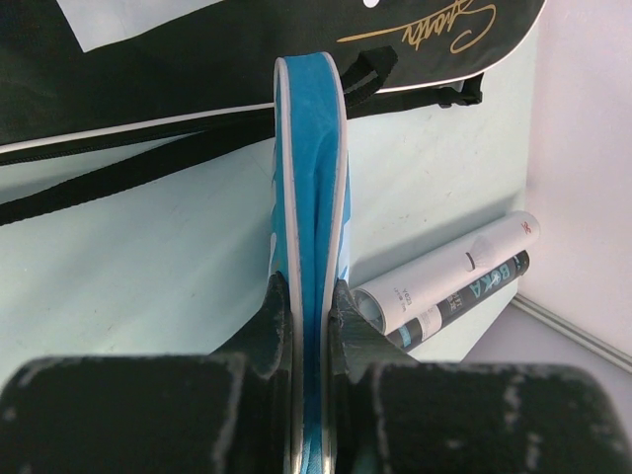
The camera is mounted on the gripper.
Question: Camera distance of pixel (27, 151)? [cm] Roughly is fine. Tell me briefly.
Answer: The distance between the lens and pixel (27, 151) is 19 centimeters.

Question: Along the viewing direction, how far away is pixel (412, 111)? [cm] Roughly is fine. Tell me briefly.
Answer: Looking through the camera, pixel (412, 111) is about 39 centimeters away.

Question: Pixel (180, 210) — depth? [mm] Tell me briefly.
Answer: Pixel (180, 210) sits 275 millimeters from the camera.

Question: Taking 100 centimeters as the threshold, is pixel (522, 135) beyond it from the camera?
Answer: no

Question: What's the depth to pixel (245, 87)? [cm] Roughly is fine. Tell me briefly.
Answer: The distance between the lens and pixel (245, 87) is 25 centimeters.

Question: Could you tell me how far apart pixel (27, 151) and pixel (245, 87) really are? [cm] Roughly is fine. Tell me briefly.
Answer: The straight-line distance between pixel (27, 151) and pixel (245, 87) is 13 centimeters.

